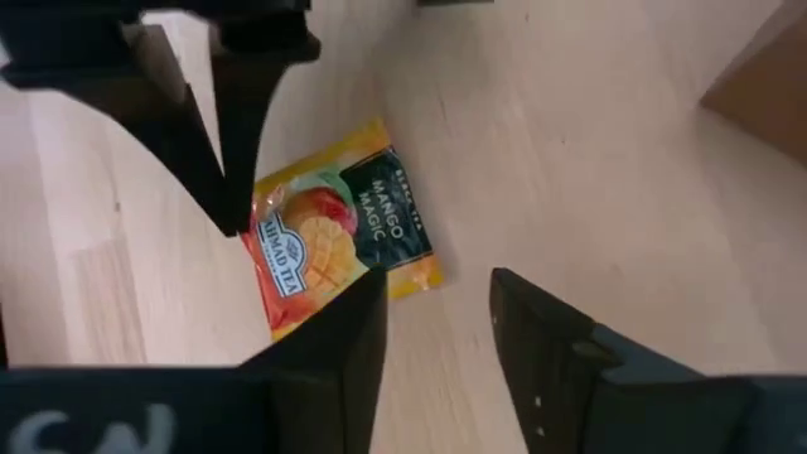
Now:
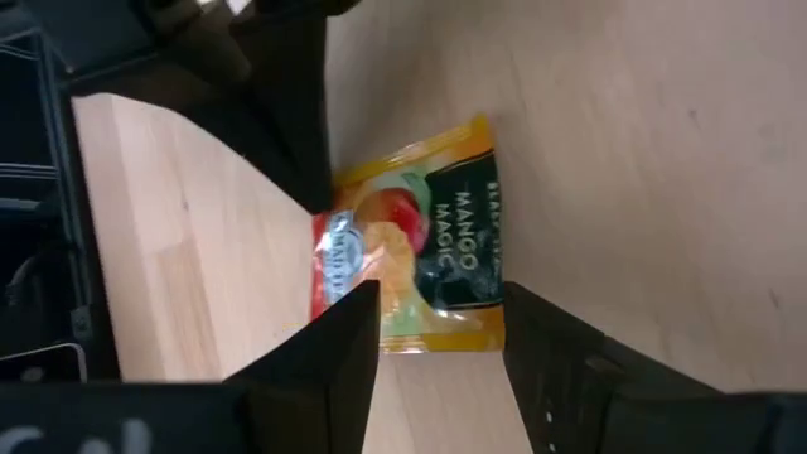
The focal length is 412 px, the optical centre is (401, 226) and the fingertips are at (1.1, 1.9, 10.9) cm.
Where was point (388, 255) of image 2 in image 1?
[329, 243]
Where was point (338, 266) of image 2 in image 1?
[283, 263]
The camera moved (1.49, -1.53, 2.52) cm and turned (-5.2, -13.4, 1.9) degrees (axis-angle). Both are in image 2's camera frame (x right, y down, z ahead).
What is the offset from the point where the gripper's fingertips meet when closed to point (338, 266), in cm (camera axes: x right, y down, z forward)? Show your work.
Same point in image 1: (283, 263)
Lens distortion: small
With the camera's turn undone = (283, 263) rotated by (5.2, 13.4, -1.9) degrees = (383, 227)
Disparity in x = 383 − 338 = 45 px
Pixels from centre = 383 − 401 = -18 px
Depth = (focal length × move right − pixels from centre × move ahead) / disparity = (412 × 1.49 − (-18) × 2.52) / 45 = (613.88 − (-45.36)) / 45 = 659.24 / 45 = 14.6 cm
Right of the camera = (x − centre x) × depth / focal length = (338 − 401) × 14.6 / 412 = -2.2 cm
Down from the camera = (y − centre y) × depth / focal length = (266 − 226) × 14.6 / 412 = 1.4 cm
Offset = (right, down, depth) − fingertips = (-2.2, 1.4, 14.6) − (1.1, 1.9, 10.9) = (-3.3, -0.5, 3.7) cm
Would closing now pinch that exact spot? no
